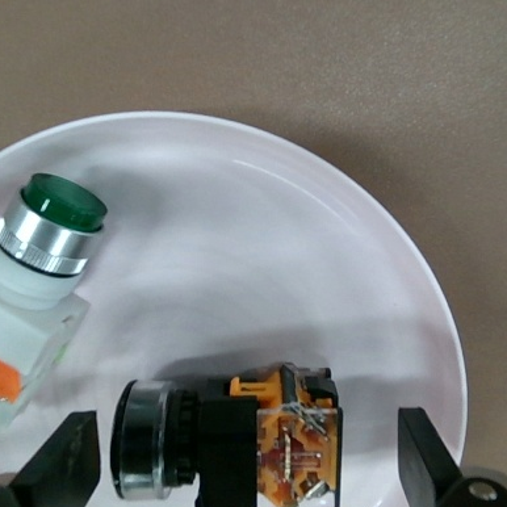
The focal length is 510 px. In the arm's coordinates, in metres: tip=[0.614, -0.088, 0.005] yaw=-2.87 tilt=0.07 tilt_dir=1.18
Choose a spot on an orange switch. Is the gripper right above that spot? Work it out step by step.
Orange switch: pixel (226, 440)
Where the gripper would land: (247, 418)
Error right in the picture ≈ -0.004 m
Error up in the picture ≈ 0.001 m
Picture right, in the arm's axes = (cos(yaw), sin(yaw)) = (cos(-2.87), sin(-2.87)) = (-0.963, -0.268)
Picture up, in the arm's axes = (-sin(yaw), cos(yaw)) = (0.268, -0.963)
Move = error right × picture right + error up × picture up = -0.004 × (-0.963, -0.268) + 0.001 × (0.268, -0.963) = (0.004, 0.000) m
Goal = tip + move = (0.614, -0.088) + (0.004, 0.000) = (0.618, -0.088) m
Length of the move = √(0.004² + 0.000²) = 0.004 m
Lined up (within 0.02 m)? 0.004 < 0.02, so yes
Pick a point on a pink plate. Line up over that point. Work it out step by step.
Pink plate: pixel (384, 231)
Where the gripper would land: (247, 418)
Error right in the picture ≈ 0.043 m
Error up in the picture ≈ 0.060 m
Picture right, in the arm's axes = (cos(yaw), sin(yaw)) = (cos(-2.87), sin(-2.87)) = (-0.963, -0.268)
Picture up, in the arm's axes = (-sin(yaw), cos(yaw)) = (0.268, -0.963)
Move = error right × picture right + error up × picture up = 0.043 × (-0.963, -0.268) + 0.060 × (0.268, -0.963) = (-0.025, -0.069) m
Goal = tip + move = (0.614, -0.088) + (-0.025, -0.069) = (0.589, -0.157) m
Length of the move = √((-0.025)² + (-0.069)²) = 0.073 m
Lined up already (within 0.02 m)? 0.073 ≥ 0.02, so no
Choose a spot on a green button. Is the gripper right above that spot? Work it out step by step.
Green button: pixel (16, 298)
Where the gripper would land: (247, 418)
Error right in the picture ≈ -0.063 m
Error up in the picture ≈ 0.045 m
Picture right, in the arm's axes = (cos(yaw), sin(yaw)) = (cos(-2.87), sin(-2.87)) = (-0.963, -0.268)
Picture up, in the arm's axes = (-sin(yaw), cos(yaw)) = (0.268, -0.963)
Move = error right × picture right + error up × picture up = -0.063 × (-0.963, -0.268) + 0.045 × (0.268, -0.963) = (0.073, -0.026) m
Goal = tip + move = (0.614, -0.088) + (0.073, -0.026) = (0.687, -0.114) m
Length of the move = √(0.073² + (-0.026)²) = 0.077 m
Lined up (within 0.02 m)? 0.077 ≥ 0.02, so no
